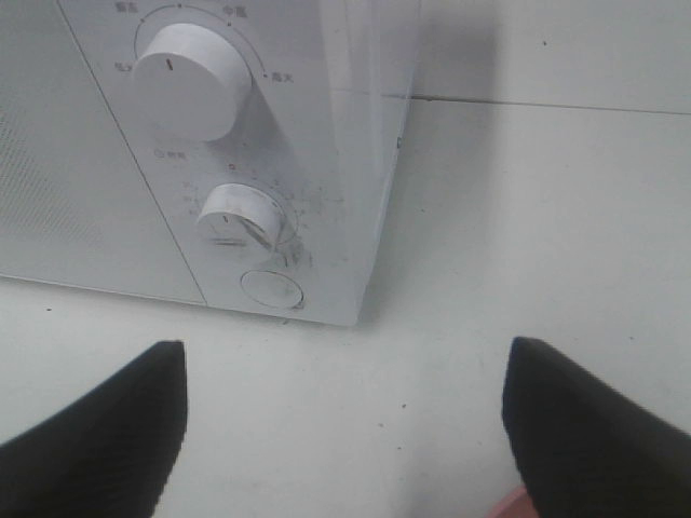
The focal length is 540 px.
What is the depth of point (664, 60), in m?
0.490
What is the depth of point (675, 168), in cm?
40.6
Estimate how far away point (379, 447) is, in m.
0.282
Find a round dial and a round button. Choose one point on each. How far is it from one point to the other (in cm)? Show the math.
Round dial: pixel (190, 76), depth ≈ 17.5 cm
Round button: pixel (270, 288), depth ≈ 29.4 cm
Offset across the image ≈ 8.1 cm
Depth offset = 29.4 - 17.5 = 11.9 cm
Total distance = √(offset across the image² + depth offset²) = √(8.1² + 11.9²) = 14.4 cm
